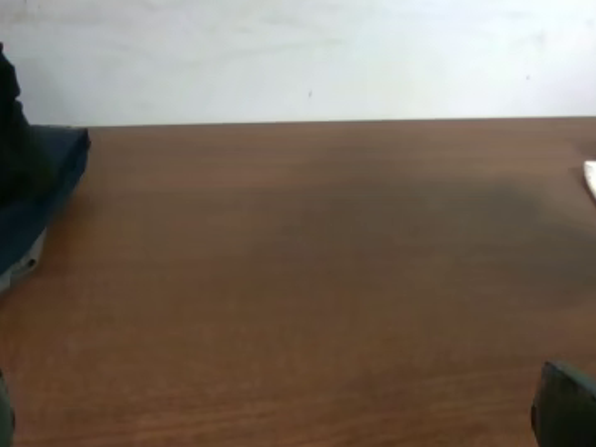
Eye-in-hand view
Which has more distance from the camera: pixel (540, 163) or pixel (15, 225)?
A) pixel (15, 225)
B) pixel (540, 163)
B) pixel (540, 163)
Is the gap between the camera and pixel (590, 10) smaller than 900 millimeters?
A) Yes
B) No
A) Yes
how about pixel (224, 45), is it farther than 400 millimeters from the camera
A) Yes
B) No
A) Yes
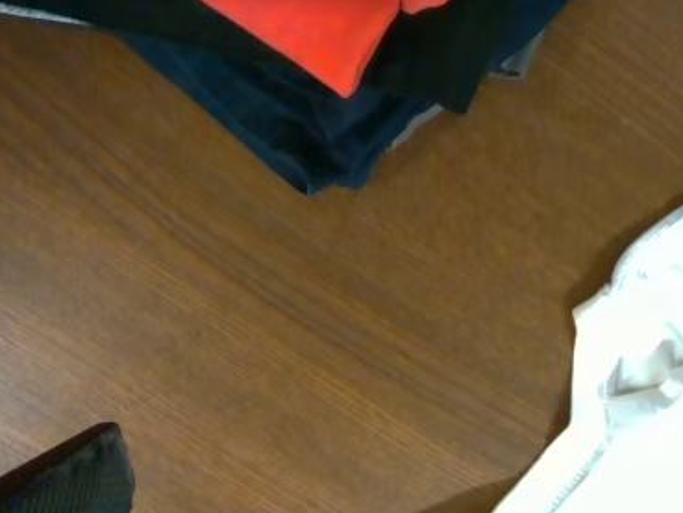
Is the gap between the camera and pixel (450, 58) smaller than 500 millimeters?
A) No
B) Yes
B) Yes
how about pixel (472, 395), is it farther than 400 millimeters from the camera
A) Yes
B) No
B) No
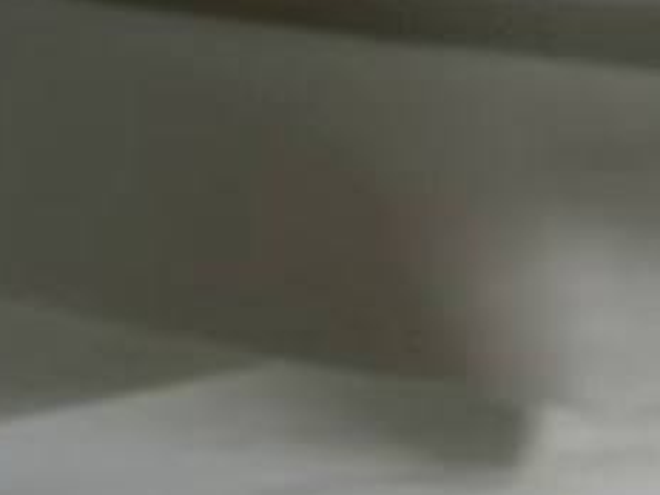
Is the gap between the camera and pixel (524, 365) smaller than 200 millimeters?
A) No
B) Yes
B) Yes
how about pixel (15, 123), is it farther than 45 millimeters from the camera
A) No
B) Yes
B) Yes
